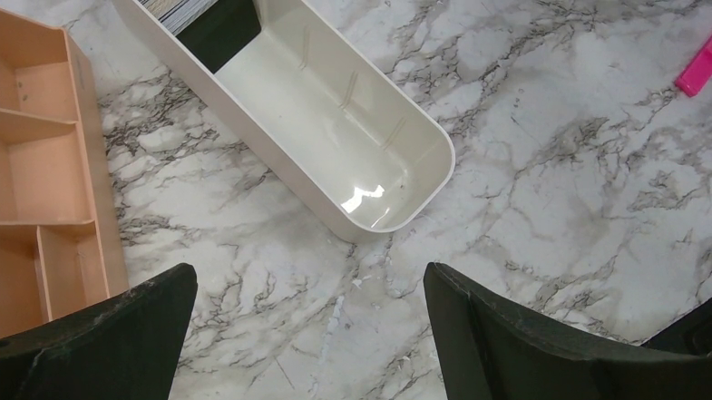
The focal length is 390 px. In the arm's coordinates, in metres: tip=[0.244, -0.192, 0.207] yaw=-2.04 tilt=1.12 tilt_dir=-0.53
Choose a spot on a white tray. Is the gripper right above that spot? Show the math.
White tray: at (347, 141)
Going straight down, the gripper lands at: (292, 299)
Gap right in the picture ≈ 0.048 m
Gap up in the picture ≈ 0.144 m
Picture right, in the arm's axes = (cos(yaw), sin(yaw)) = (cos(-2.04), sin(-2.04)) = (-0.452, -0.892)
Picture up, in the arm's axes = (-sin(yaw), cos(yaw)) = (0.892, -0.452)
Move = gap right × picture right + gap up × picture up = 0.048 × (-0.452, -0.892) + 0.144 × (0.892, -0.452) = (0.107, -0.108) m
Goal = tip + move = (0.244, -0.192) + (0.107, -0.108) = (0.351, -0.300) m
Length of the move = √(0.107² + (-0.108)²) = 0.152 m
Lined up (within 0.02 m)? 0.152 ≥ 0.02, so no
